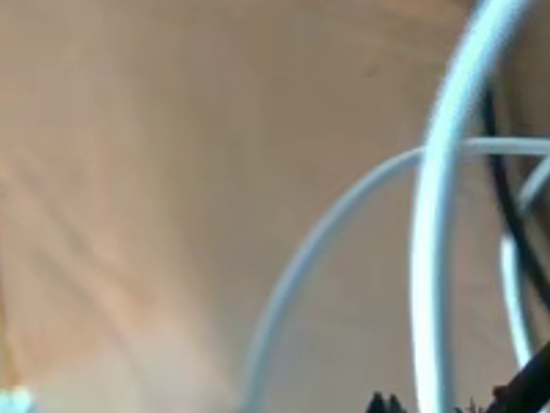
the point at (221,94)-the point at (378,1) closer to camera: The point at (378,1)
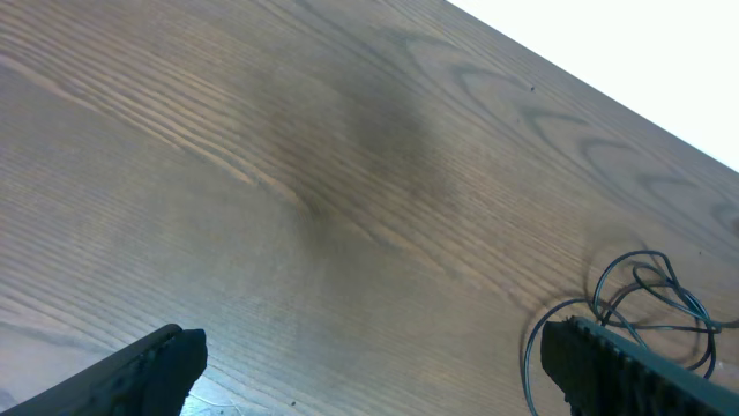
the point at (89,284)-the point at (652,214) closer to camera: The point at (89,284)
